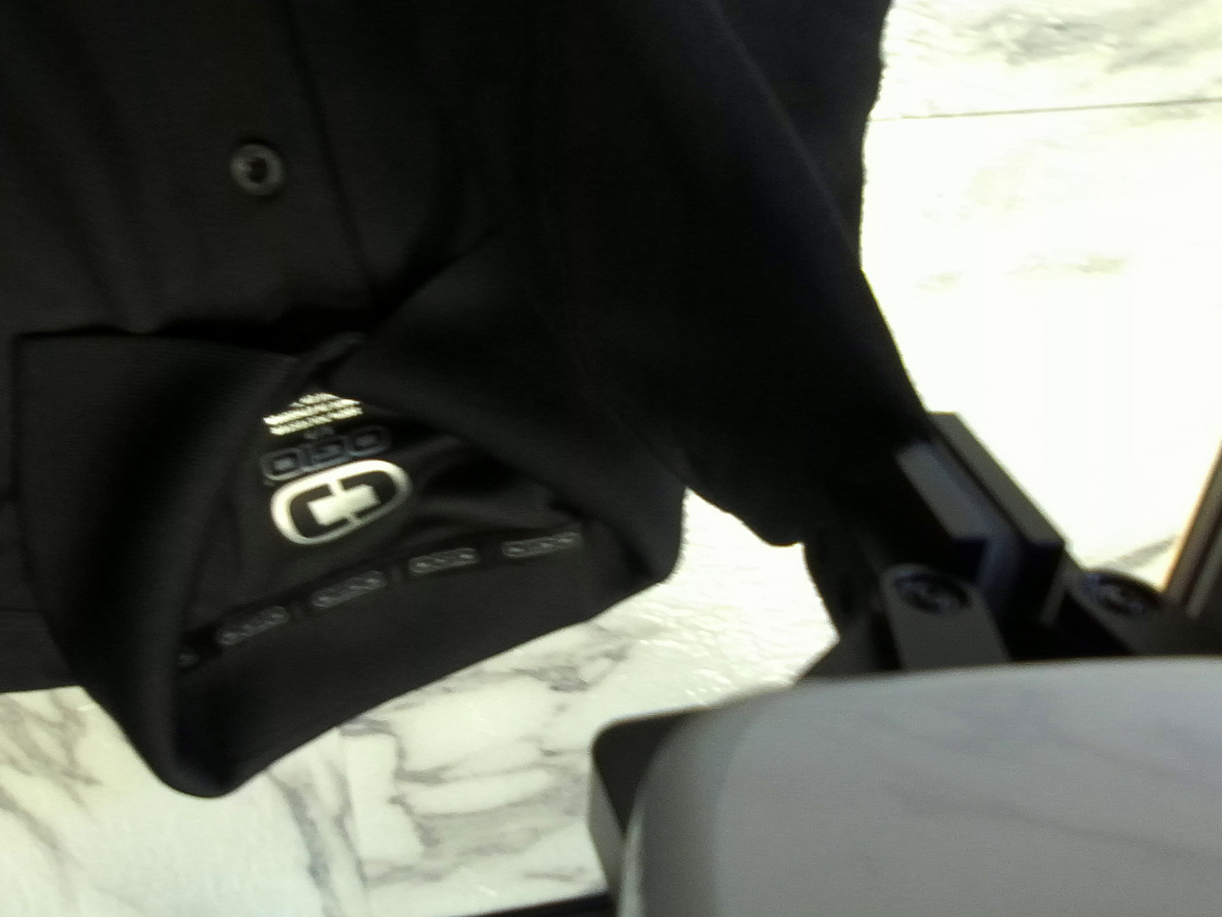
Prompt: Measuring sideways from the white logo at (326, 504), which edge of the frame, right or left, could a ruler reach in the shortest distance?
Response: left

Prompt: Compared with the spot now at the image centre, does the white logo slip out of the picture later or earlier when the camera turns left?
Response: later

